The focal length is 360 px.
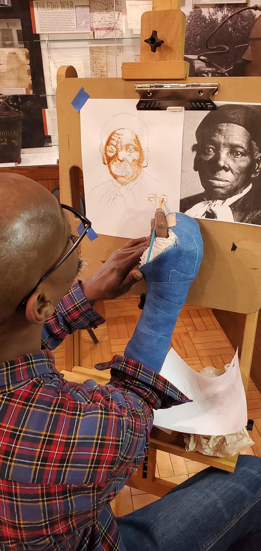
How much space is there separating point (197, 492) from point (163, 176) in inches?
29.0

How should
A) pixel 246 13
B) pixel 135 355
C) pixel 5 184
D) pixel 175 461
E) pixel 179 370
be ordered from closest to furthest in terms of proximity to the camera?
pixel 5 184
pixel 135 355
pixel 179 370
pixel 175 461
pixel 246 13

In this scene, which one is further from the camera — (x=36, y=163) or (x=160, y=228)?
(x=36, y=163)

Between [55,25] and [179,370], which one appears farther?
[55,25]

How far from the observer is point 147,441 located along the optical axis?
0.64 m

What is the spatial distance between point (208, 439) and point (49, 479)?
533mm

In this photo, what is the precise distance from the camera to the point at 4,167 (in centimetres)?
200

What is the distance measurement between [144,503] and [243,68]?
1.98m

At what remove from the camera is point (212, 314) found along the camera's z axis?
88.6 inches

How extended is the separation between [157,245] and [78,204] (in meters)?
0.38

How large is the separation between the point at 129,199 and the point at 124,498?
1.05 meters

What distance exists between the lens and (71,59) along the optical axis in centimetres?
201

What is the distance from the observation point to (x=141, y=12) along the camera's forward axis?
1.89 metres

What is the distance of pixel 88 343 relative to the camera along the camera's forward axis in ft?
6.61

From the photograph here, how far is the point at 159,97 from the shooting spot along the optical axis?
85 cm

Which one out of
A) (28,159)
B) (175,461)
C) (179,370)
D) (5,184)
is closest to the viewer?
(5,184)

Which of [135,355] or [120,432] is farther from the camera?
[135,355]

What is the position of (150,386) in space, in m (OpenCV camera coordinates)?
(0.04, 0.22, 0.71)

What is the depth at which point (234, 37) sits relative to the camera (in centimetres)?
177

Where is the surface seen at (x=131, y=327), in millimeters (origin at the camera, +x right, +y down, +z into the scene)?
(7, 302, 2117)

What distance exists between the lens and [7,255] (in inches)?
17.6

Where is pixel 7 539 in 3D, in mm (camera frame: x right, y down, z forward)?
(-171, 369, 507)

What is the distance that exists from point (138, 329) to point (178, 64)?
591mm
